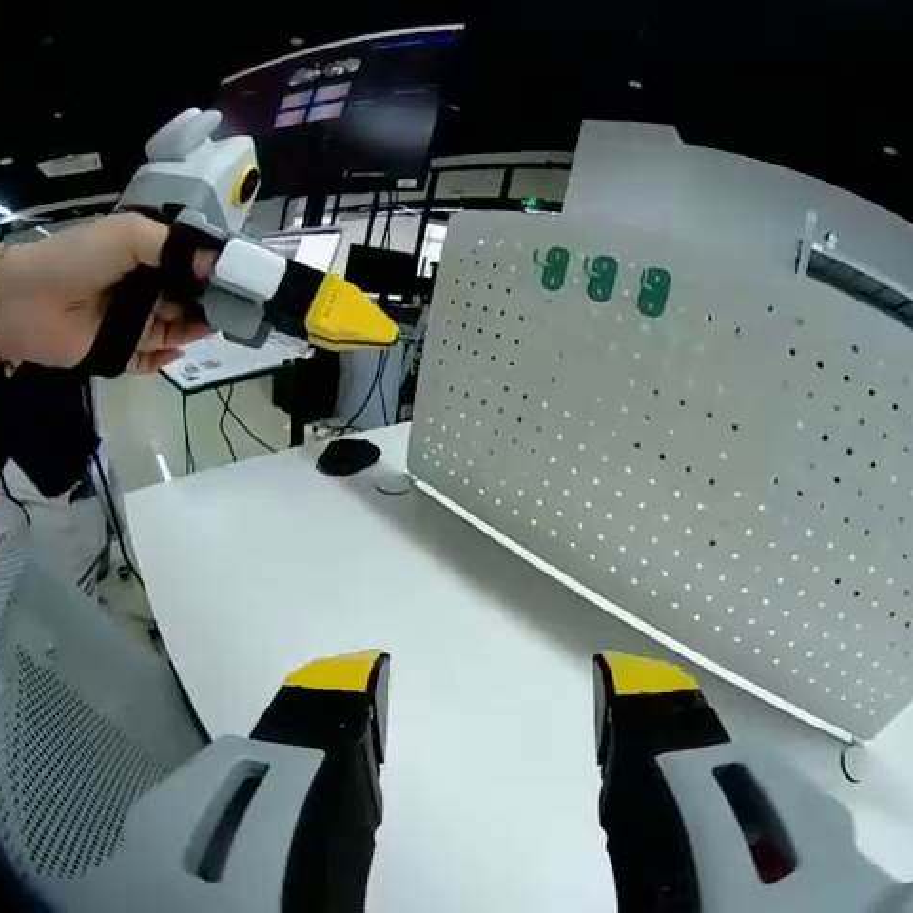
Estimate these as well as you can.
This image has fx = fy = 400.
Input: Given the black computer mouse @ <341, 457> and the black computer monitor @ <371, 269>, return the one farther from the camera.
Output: The black computer monitor
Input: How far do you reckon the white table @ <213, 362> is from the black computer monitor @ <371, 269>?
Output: About 239.8cm
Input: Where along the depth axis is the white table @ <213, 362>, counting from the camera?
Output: About 57.6cm
